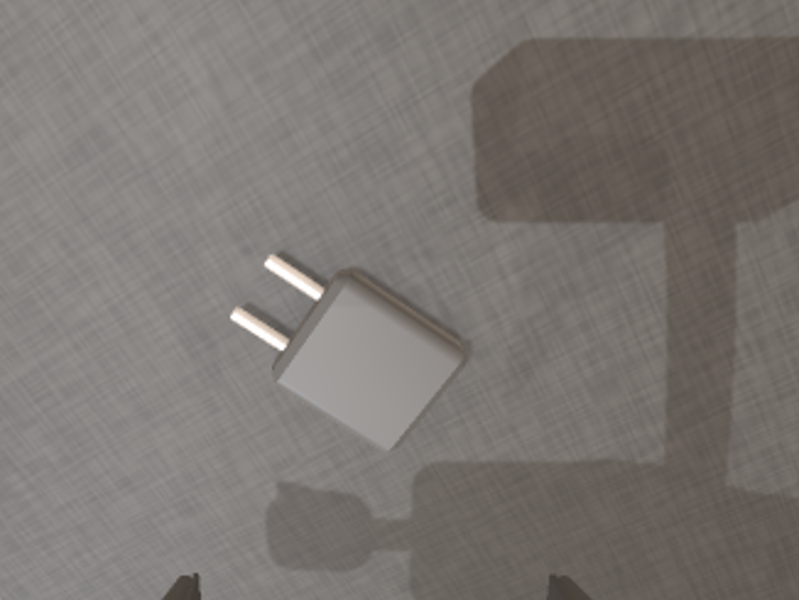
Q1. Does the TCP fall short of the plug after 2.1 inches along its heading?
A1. nope

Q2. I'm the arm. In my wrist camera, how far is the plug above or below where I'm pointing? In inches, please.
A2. up 2.0 inches

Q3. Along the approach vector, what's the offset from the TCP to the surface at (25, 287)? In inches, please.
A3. 2.3 inches

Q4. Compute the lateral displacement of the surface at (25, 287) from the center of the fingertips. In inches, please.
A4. left 4.1 inches

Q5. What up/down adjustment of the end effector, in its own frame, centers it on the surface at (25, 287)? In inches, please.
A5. up 2.6 inches

